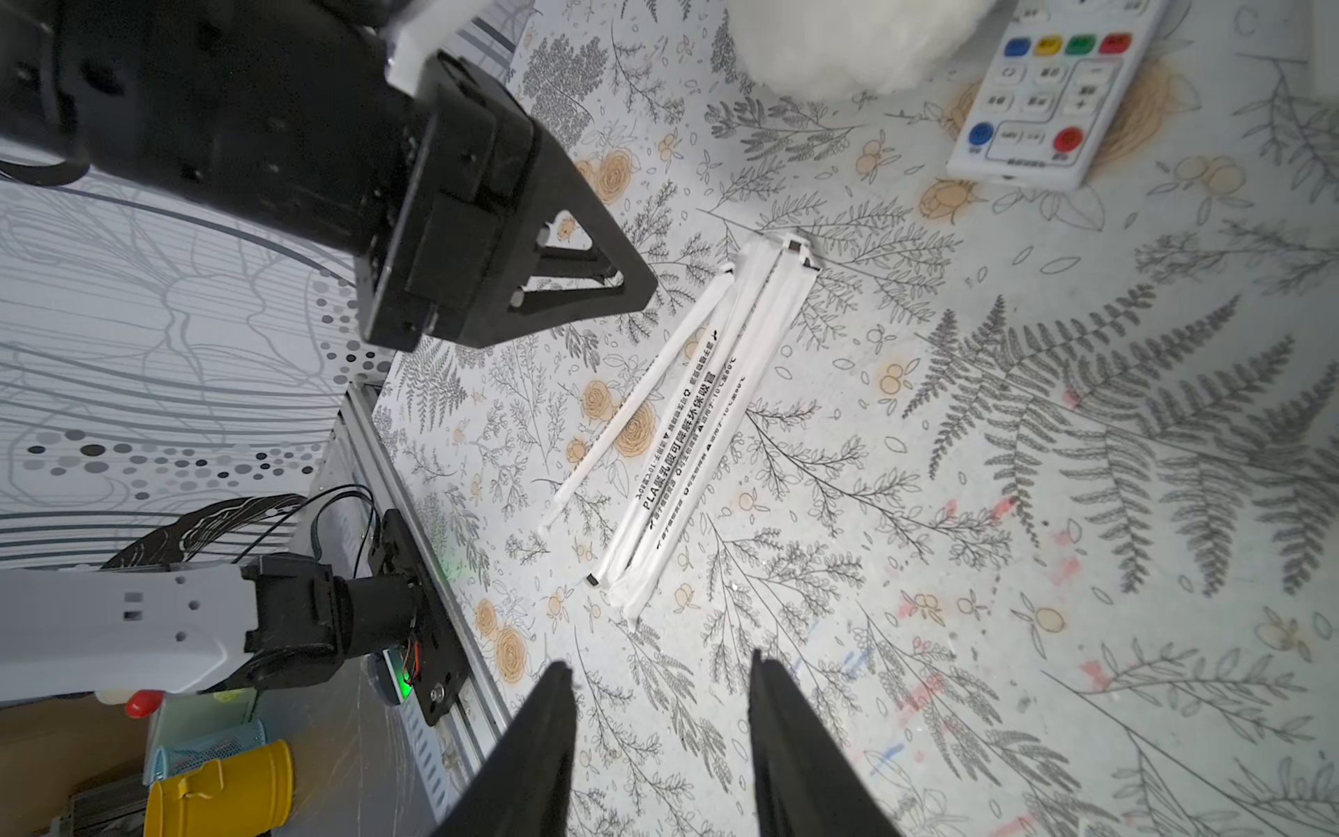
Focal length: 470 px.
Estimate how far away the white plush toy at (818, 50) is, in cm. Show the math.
Actual span ≈ 9.7 cm
Edges: (736, 50), (954, 50)
Span in the image = 954 - 736 = 218 px
Distance from the camera = focal length × actual span / span in the image = 470 × 9.7 / 218 = 20.9 cm
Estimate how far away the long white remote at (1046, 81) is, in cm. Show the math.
Actual span ≈ 5.0 cm
Edges: (994, 58), (1114, 112)
Span in the image = √((1114 - 994)² + (112 - 58)²) = 132 px
Distance from the camera = focal length × actual span / span in the image = 470 × 5.0 / 132 = 17.8 cm
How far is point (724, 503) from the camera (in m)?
0.271
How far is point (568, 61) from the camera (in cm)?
40.7
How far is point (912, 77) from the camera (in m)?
0.188
